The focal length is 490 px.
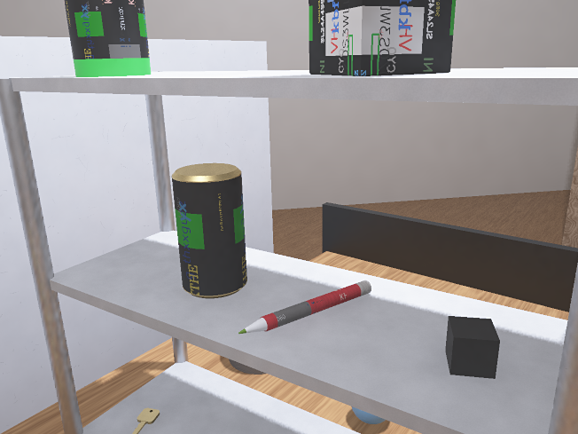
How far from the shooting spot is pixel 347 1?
29.5cm

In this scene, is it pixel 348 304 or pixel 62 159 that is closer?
pixel 348 304

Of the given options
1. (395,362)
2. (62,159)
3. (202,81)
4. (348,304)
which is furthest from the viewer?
(62,159)

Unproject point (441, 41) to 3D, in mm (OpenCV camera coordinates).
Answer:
(96, -110, 308)

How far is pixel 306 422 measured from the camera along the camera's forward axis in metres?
0.604

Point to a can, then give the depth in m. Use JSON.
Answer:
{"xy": [210, 229], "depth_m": 0.449}

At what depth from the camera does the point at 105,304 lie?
478 mm

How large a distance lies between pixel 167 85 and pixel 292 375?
232 mm

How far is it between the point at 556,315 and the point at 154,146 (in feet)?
2.413

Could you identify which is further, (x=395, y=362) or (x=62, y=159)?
(x=62, y=159)

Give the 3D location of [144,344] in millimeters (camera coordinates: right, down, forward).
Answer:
(-301, 265, 1011)

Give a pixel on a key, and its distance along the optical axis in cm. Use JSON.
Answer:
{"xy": [145, 419], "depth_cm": 61.1}

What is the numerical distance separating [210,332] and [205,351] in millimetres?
386

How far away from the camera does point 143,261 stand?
0.568 metres

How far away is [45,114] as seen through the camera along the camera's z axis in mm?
772

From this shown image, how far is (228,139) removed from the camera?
1105 millimetres

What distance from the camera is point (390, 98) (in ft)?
0.875

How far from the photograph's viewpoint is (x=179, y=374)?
2.305ft

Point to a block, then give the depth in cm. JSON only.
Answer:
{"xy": [472, 347], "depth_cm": 34.4}

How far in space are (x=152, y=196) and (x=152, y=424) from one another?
0.477 m

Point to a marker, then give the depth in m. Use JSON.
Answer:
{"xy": [308, 307], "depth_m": 0.432}
